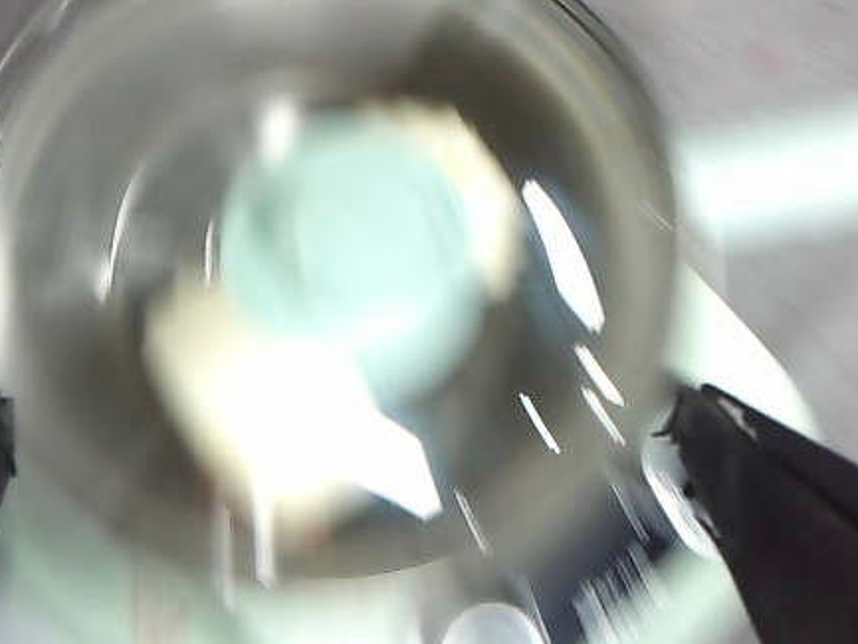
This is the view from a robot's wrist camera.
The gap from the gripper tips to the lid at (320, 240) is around four centimetres.
